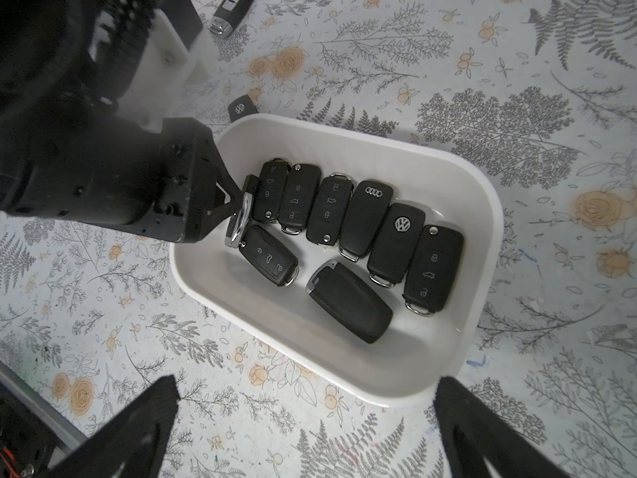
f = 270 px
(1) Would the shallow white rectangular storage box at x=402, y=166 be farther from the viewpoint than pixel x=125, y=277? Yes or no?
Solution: no
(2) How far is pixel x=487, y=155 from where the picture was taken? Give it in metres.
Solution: 0.247 metres
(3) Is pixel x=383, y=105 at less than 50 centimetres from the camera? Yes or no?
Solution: yes
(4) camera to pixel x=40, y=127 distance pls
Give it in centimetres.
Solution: 10.2 centimetres
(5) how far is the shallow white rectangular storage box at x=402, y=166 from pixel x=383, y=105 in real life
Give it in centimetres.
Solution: 10.3 centimetres
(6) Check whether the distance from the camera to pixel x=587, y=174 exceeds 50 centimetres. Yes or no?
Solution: no
